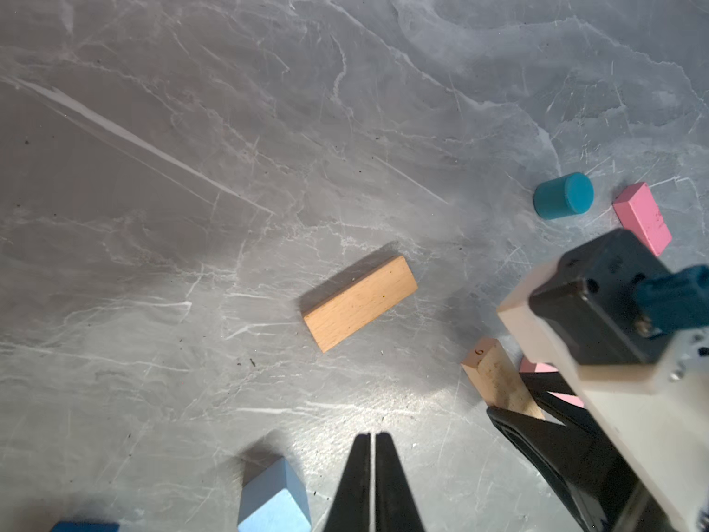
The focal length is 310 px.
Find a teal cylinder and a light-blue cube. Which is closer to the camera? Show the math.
Teal cylinder: pixel (562, 196), depth ~ 23.5 cm
Light-blue cube: pixel (275, 514), depth ~ 17.0 cm
Compare the depths: 17.0 < 23.5
Closer: light-blue cube
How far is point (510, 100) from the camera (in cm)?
25.2
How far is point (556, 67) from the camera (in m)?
0.267
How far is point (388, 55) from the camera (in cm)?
22.0
